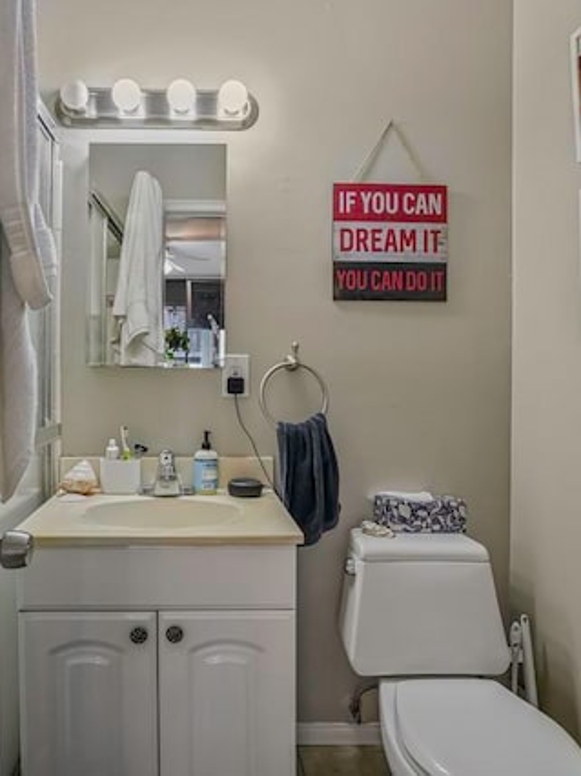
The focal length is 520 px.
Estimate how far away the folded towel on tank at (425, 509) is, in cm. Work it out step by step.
Endpoints: (372, 511), (467, 513)
Actual span: about 27.7 cm
Span in pixels = sqrt((467 - 372)^2 + (513 - 511)^2) = 95 px
Depth = focal length * actual span / span in pixels = 520 * 27.7 / 95 = 151.6 cm
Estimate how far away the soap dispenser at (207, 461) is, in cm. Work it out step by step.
Endpoints: (205, 429), (205, 494)
Actual span: about 19.2 cm
Span in pixels = 494 - 429 = 65 px
Depth = focal length * actual span / span in pixels = 520 * 19.2 / 65 = 153.6 cm
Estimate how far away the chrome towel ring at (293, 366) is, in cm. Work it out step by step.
Endpoints: (296, 341), (273, 425)
Actual span: about 27.1 cm
Span in pixels = sqrt((296 - 273)^2 + (425 - 341)^2) = 87 px
Depth = focal length * actual span / span in pixels = 520 * 27.1 / 87 = 162.0 cm
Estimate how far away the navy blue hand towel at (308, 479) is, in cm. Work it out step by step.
Endpoints: (299, 421), (315, 544)
Actual span: about 35.6 cm
Span in pixels = sqrt((315 - 299)^2 + (544 - 421)^2) = 124 px
Depth = focal length * actual span / span in pixels = 520 * 35.6 / 124 = 149.3 cm
